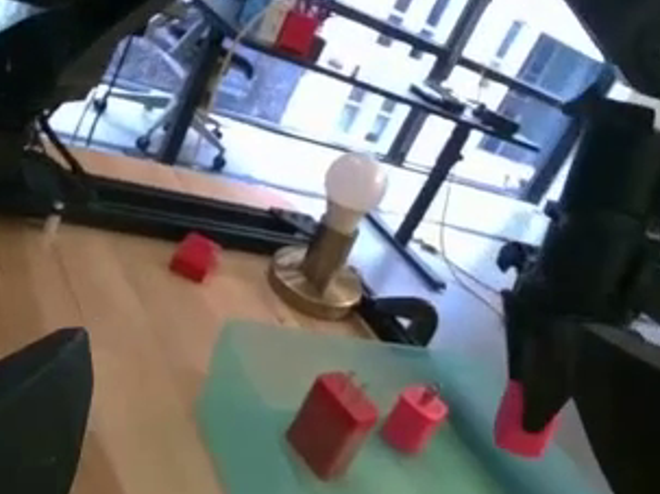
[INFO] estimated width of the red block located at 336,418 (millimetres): 47
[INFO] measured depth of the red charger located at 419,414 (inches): 21.4
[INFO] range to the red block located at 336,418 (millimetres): 477
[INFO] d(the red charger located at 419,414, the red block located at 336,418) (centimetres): 9.6
